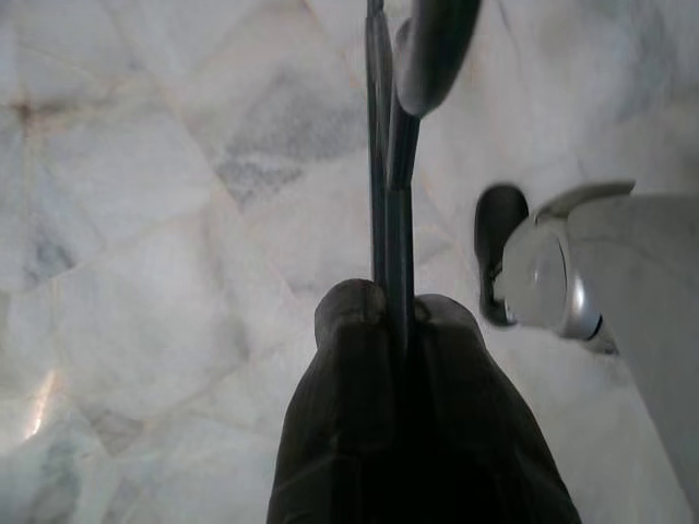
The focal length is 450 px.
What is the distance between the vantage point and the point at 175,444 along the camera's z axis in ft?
2.33

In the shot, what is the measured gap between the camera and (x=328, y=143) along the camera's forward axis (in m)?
0.63

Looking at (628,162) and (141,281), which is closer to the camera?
(628,162)

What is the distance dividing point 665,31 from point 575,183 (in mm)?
209

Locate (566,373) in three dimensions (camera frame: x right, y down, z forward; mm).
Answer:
(293, 157, 617)

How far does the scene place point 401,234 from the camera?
0.08 meters

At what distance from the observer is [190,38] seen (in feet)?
2.09

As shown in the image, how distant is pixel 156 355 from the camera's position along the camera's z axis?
702 mm

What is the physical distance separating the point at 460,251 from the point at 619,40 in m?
0.33

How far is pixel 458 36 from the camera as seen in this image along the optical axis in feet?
0.20

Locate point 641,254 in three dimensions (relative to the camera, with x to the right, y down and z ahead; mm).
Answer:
(124, -3, 192)

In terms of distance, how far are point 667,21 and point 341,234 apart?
1.601 feet

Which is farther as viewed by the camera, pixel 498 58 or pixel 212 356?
pixel 212 356

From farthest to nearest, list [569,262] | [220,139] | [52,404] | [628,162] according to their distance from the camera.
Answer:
[52,404] > [220,139] > [628,162] > [569,262]

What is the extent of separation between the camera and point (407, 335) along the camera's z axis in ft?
0.26

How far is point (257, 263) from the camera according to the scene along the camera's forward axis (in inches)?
26.07

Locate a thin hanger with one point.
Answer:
(384, 164)

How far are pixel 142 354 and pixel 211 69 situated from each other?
450 mm
